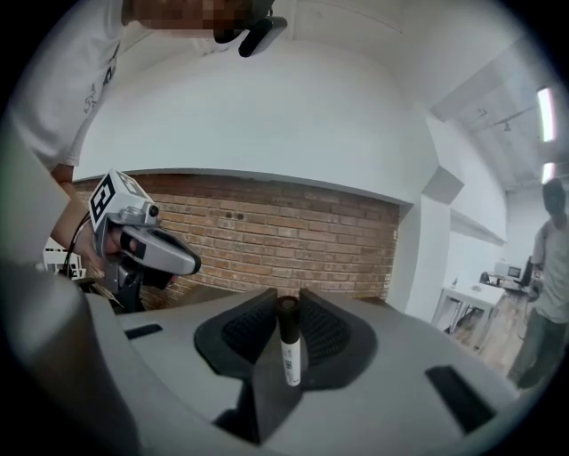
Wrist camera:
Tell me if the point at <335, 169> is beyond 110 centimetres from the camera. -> Nope
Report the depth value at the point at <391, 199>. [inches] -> 27.1
